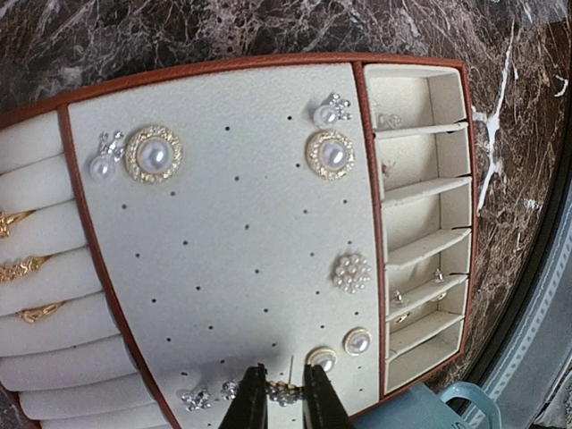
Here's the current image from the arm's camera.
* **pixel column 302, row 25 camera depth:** 10.5 cm
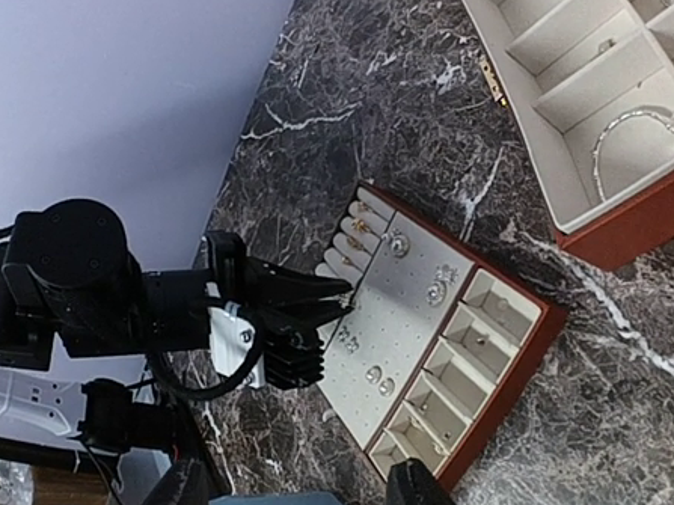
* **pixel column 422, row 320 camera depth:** 32.6 cm
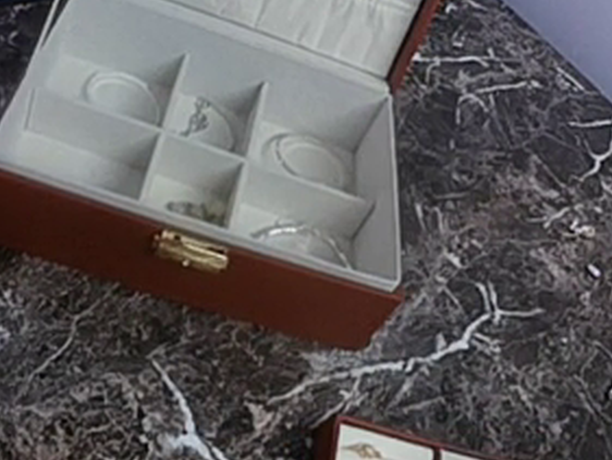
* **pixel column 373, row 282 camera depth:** 38.9 cm
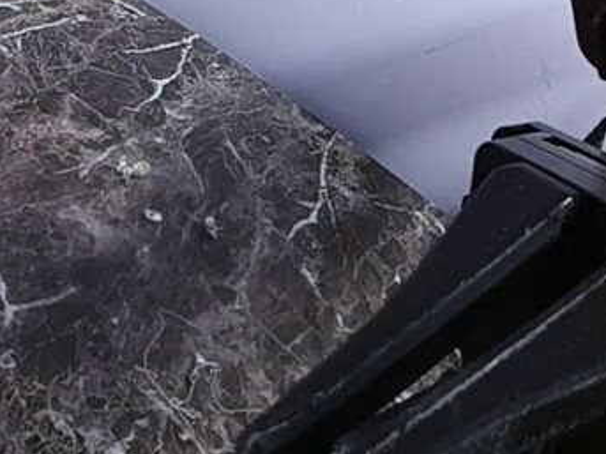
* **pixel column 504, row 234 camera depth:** 10.4 cm
